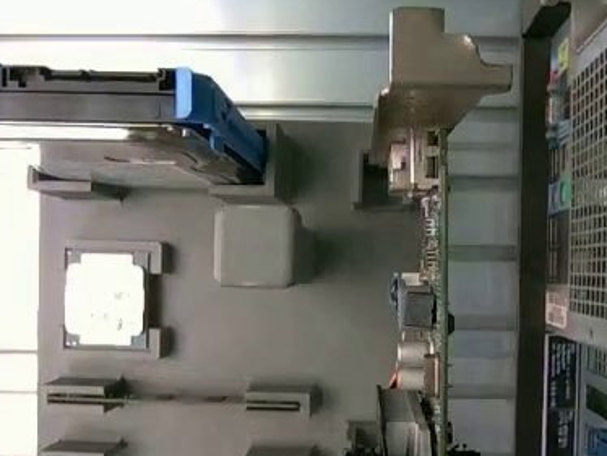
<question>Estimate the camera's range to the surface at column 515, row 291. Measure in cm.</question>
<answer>35.1 centimetres</answer>
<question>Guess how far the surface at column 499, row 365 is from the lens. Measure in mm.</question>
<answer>350 millimetres</answer>
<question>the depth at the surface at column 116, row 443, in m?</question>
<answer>0.367 metres</answer>
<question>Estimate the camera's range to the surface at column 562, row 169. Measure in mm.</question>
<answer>315 millimetres</answer>
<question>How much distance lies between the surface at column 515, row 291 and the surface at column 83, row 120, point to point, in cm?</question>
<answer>24.1 centimetres</answer>
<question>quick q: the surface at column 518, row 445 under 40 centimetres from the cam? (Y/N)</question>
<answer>Y</answer>
